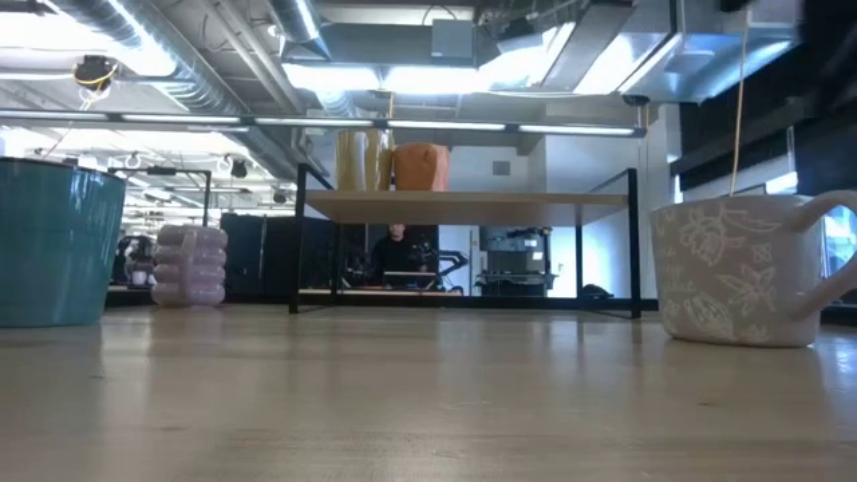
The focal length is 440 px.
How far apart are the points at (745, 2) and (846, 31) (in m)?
0.113
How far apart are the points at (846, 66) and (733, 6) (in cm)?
9.7
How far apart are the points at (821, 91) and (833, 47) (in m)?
0.042
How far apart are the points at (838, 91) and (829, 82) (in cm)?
0.9
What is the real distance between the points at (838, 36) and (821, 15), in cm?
1.6
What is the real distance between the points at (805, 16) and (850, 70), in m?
0.051
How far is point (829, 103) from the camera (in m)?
0.262
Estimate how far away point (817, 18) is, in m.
0.239
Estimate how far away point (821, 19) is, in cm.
23.8
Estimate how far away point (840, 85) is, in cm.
26.1
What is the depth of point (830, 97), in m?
0.263
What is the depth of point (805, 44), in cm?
24.3
